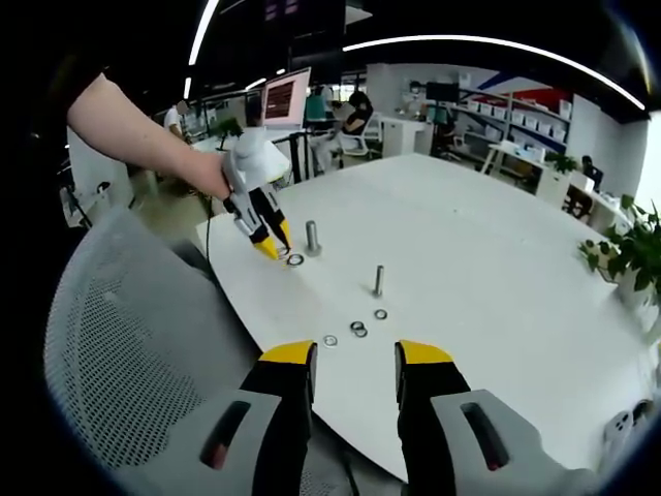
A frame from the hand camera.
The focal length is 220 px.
Input: Would the thick stud located at (311,238) be farther from the viewpoint than the surface at (522,176)?
Output: No.
Input: the depth at the surface at (449,284)? Answer in centimeters.
Output: 35.4 centimetres.
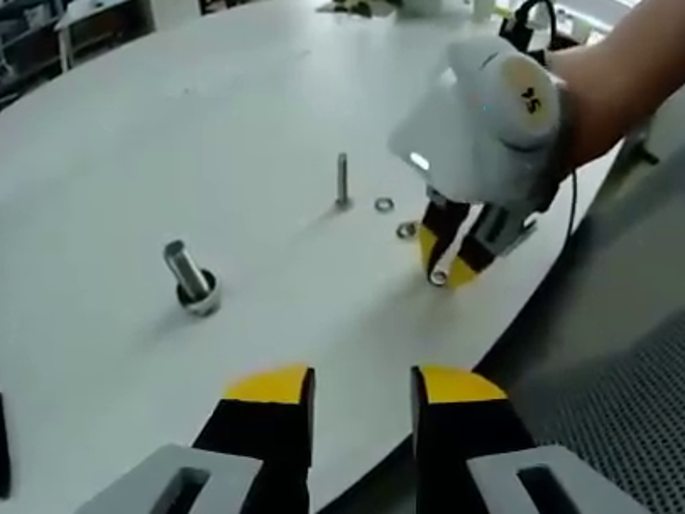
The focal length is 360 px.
Input: Would the thicker bolt located at (191,278) be farther from the viewpoint than the thin threaded stud located at (340,180)?
Output: No.
Input: the depth at the washer located at (435,281)? Answer in centimeters.
Output: 29.6 centimetres.
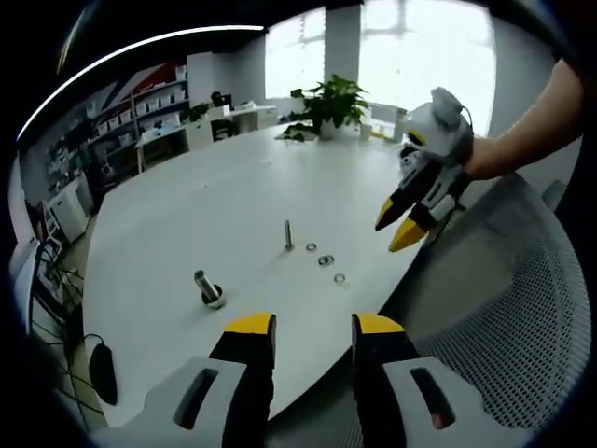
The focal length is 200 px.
Input: Would the surface at (212,381) be farther from the viewpoint than the collar located at (215,301)?
Output: No.
Input: the depth at the white table located at (224,201)? Answer in centimeters.
Output: 49.4 centimetres.
